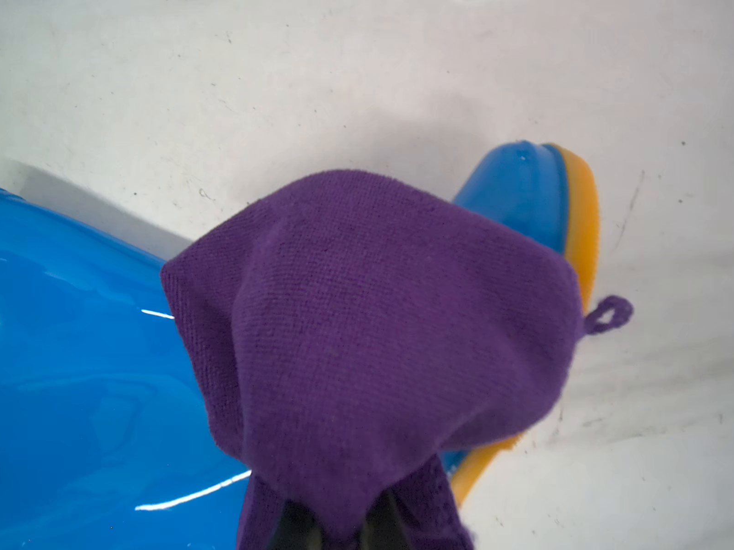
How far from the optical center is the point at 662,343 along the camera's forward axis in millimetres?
224

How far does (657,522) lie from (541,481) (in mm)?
83

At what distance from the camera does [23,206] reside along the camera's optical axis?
0.14 meters

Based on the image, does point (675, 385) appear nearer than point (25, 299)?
No

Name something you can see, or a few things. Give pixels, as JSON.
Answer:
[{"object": "purple cloth", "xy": [363, 309]}]

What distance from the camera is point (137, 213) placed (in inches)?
6.52

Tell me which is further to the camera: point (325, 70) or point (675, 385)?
point (675, 385)

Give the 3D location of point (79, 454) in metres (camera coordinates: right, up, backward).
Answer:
(-0.146, -0.085, -0.144)

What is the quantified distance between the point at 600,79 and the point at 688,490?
0.26 m

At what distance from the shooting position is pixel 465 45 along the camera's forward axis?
0.21 meters

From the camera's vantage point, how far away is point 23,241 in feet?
0.44

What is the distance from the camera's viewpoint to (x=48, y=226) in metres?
0.14

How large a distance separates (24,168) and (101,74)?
0.07 metres

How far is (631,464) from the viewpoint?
216 mm

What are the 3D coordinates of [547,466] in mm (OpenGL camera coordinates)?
(113, -113, -206)

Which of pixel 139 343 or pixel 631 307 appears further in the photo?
pixel 631 307

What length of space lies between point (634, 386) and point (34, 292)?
1.155 ft

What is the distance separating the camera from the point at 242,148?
0.586 ft
